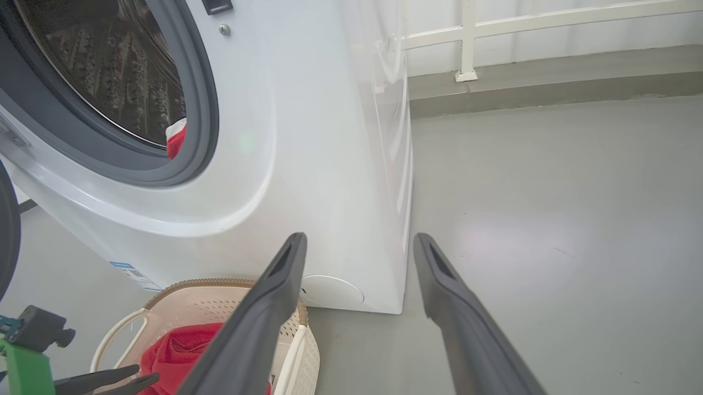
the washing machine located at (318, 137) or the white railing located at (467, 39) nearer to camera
The washing machine
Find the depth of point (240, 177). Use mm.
294 mm
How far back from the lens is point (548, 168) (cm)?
59.2 cm
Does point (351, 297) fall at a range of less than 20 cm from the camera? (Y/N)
N
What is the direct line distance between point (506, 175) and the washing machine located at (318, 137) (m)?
0.542 m
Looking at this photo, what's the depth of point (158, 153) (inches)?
15.4 in
